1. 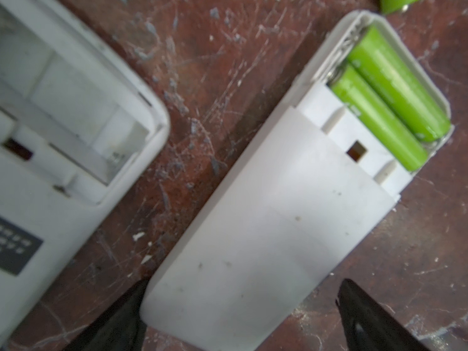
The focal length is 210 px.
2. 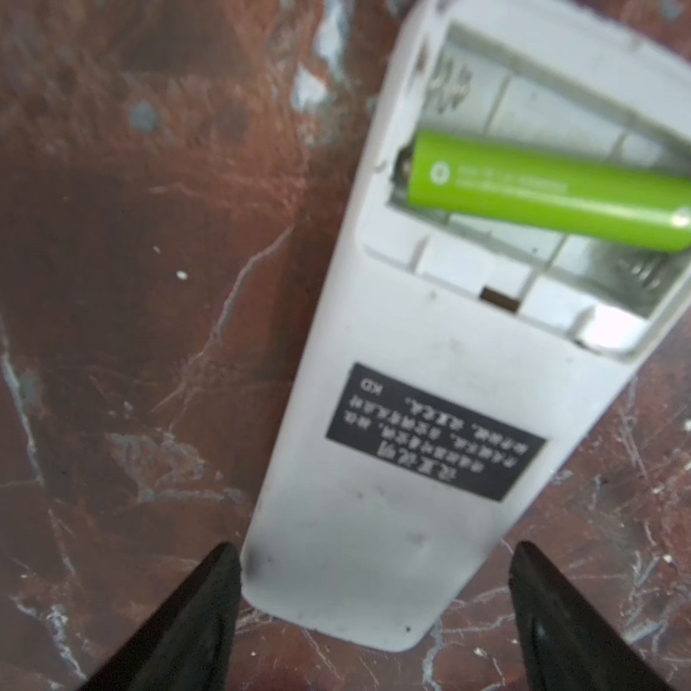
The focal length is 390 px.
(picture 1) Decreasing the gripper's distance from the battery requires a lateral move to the right.
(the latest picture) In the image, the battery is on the right.
